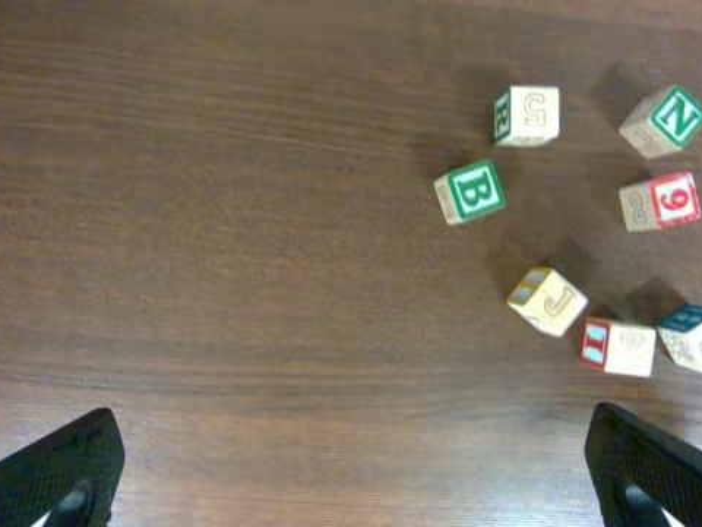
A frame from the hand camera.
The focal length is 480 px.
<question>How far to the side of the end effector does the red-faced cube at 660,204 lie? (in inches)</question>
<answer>Estimate: 7.4 in to the right.</answer>
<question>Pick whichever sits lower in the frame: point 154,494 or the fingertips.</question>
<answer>In the frame, point 154,494 appears lower than the fingertips.</answer>
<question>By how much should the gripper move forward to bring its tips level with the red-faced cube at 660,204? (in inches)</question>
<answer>Looks like 8.2 in.</answer>
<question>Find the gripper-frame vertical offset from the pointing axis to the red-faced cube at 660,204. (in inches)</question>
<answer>The gripper should go 0.9 in down.</answer>
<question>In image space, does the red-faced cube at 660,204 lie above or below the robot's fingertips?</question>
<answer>The red-faced cube at 660,204 appears above the robot's fingertips in the picture.</answer>
